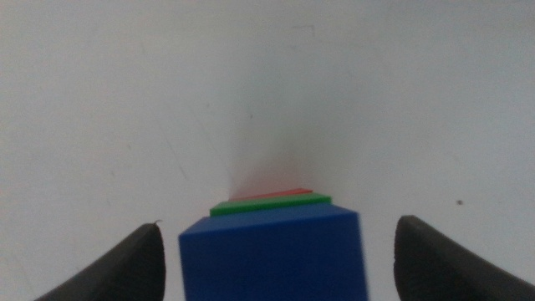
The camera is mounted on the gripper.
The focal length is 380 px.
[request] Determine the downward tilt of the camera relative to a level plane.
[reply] 86°.
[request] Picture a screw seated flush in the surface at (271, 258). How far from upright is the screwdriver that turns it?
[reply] 6°.
